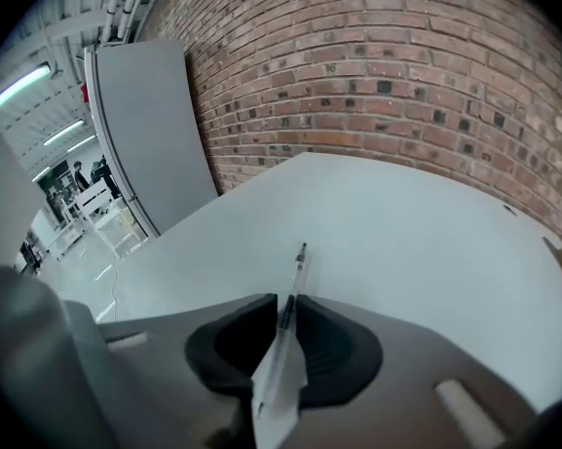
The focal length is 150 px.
Prompt: How far away from the viewer does the spot at pixel (358, 235) sit? No need to be exact.
Response: 18 centimeters.

Prompt: What distance is the spot at pixel (212, 214) from the camera at? No need to be exact.
Response: It's about 24 centimeters away.

Prompt: How distant is the spot at pixel (358, 235) from the spot at pixel (360, 203)? No need to be exact.
Response: Somewhere around 8 centimeters.

Prompt: How far does the spot at pixel (245, 96) lie from the point of view of this shot? No need to be exact.
Response: 56 centimeters.

